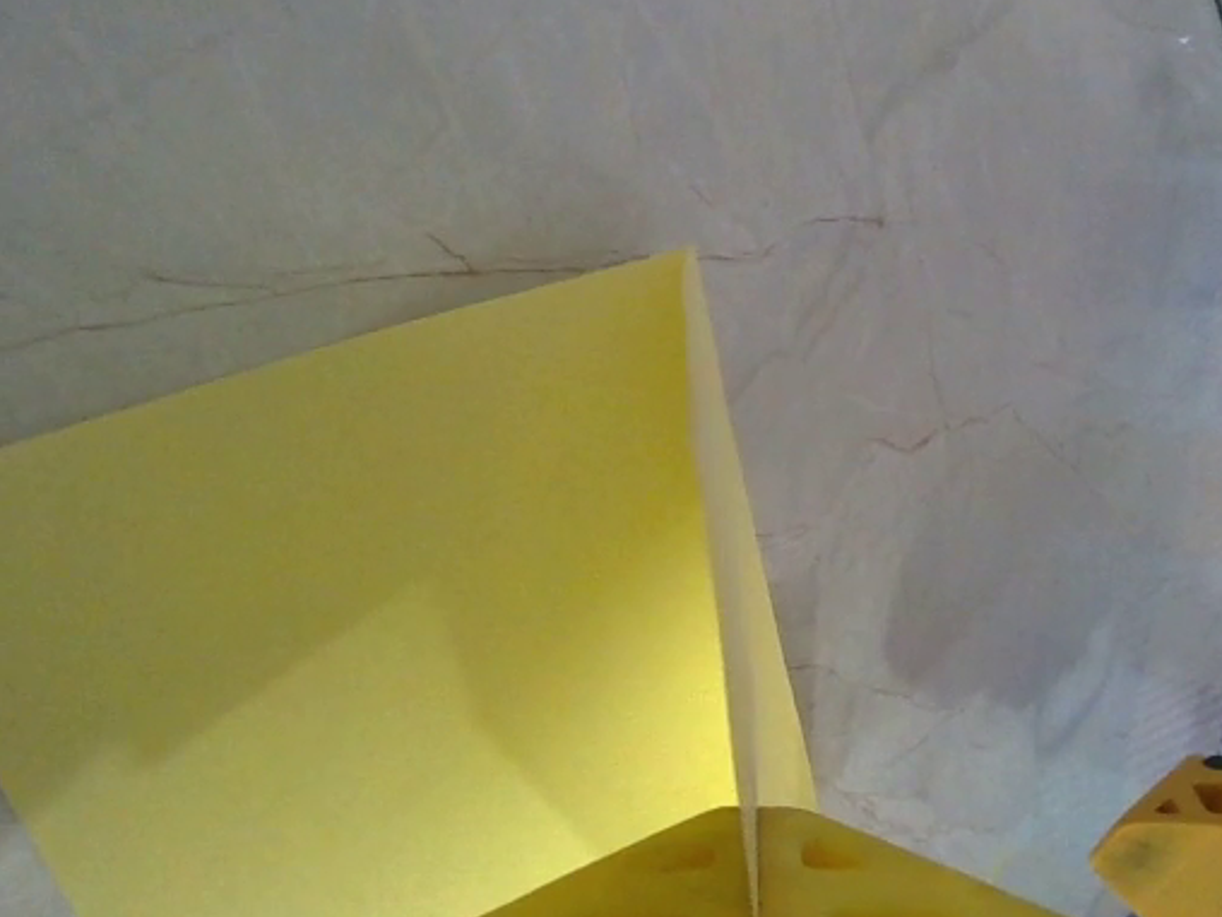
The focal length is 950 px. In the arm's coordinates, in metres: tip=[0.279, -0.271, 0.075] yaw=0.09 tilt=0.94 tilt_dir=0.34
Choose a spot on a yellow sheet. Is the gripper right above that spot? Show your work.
Yellow sheet: at (369, 614)
Going straight down, the gripper lands at: (423, 708)
Error right in the image ≈ -0.006 m
Error up in the image ≈ 0.016 m
Image right, in the arm's axes = (cos(yaw), sin(yaw)) = (cos(0.09), sin(0.09)) = (0.996, 0.090)
Image up, in the arm's axes = (-sin(yaw), cos(yaw)) = (-0.090, 0.996)
Move = error right × image right + error up × image up = -0.006 × (0.996, 0.090) + 0.016 × (-0.090, 0.996) = (-0.007, 0.015) m
New position = tip + move = (0.279, -0.271) + (-0.007, 0.015) = (0.272, -0.256) m
Length of the move = √((-0.007)² + 0.015²) = 0.017 m
Lined up (within 0.02 m)? 0.017 < 0.02, so yes
